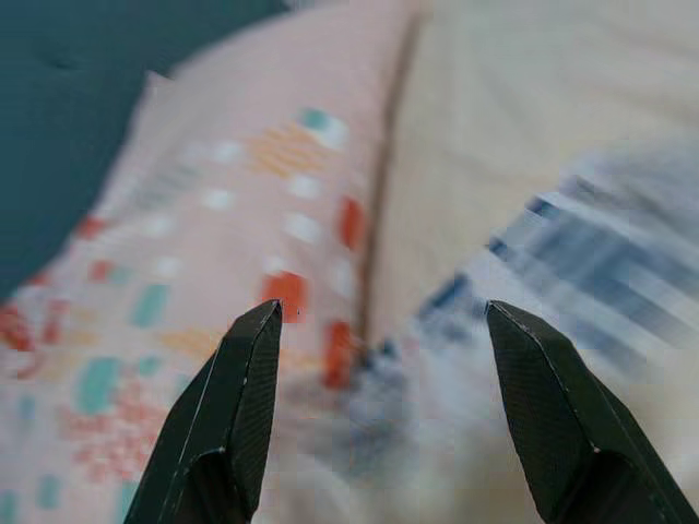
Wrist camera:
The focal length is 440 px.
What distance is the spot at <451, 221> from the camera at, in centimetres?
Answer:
around 31.6cm
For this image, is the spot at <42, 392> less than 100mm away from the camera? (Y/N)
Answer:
N
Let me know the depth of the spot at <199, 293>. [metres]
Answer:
around 0.257m
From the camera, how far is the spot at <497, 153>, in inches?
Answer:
around 12.7in
